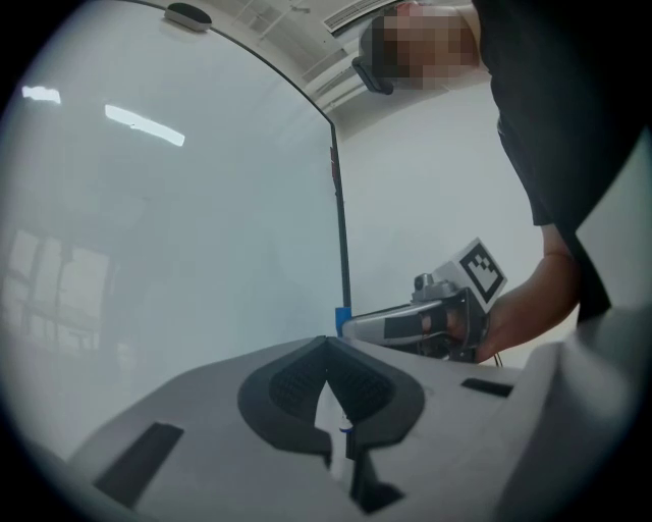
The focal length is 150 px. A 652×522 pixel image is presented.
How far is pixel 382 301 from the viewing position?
0.75 meters

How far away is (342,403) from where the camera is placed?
0.279 ft

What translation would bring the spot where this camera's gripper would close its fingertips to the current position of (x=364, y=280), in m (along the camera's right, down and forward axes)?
(0.202, 0.055, 0.719)

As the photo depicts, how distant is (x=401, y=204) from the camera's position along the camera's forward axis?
2.677 ft

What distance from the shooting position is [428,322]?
0.428 ft

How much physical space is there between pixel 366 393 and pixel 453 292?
13.5cm

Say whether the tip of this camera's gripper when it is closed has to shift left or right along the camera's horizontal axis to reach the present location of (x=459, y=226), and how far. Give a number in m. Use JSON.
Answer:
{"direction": "right", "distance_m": 0.664}

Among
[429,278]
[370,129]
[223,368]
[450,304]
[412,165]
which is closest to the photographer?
[223,368]

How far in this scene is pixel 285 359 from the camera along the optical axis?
0.234 ft

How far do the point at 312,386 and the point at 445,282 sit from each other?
0.16m

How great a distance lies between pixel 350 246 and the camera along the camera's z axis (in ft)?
3.04

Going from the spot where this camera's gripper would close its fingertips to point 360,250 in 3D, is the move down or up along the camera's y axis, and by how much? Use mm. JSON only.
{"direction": "up", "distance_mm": 118}

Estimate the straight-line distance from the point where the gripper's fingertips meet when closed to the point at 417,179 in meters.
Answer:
1.04

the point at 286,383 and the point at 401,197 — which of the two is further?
the point at 401,197

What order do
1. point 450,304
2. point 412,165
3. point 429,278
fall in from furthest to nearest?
point 412,165
point 429,278
point 450,304

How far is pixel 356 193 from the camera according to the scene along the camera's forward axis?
3.310ft

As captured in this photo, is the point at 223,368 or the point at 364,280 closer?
the point at 223,368

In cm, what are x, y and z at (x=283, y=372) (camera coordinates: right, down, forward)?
(-2.0, 5.4, 6.3)

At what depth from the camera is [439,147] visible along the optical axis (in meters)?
0.75

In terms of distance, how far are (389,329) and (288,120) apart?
0.42 meters

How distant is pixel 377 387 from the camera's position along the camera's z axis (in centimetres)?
6.0

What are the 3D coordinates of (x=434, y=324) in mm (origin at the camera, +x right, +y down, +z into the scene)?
(109, 64, 129)

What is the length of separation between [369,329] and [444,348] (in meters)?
0.09

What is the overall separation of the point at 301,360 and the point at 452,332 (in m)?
0.15

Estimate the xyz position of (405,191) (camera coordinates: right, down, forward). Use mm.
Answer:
(482, -424, 819)

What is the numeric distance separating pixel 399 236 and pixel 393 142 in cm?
80.9

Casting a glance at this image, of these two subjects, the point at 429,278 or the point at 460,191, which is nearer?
the point at 429,278
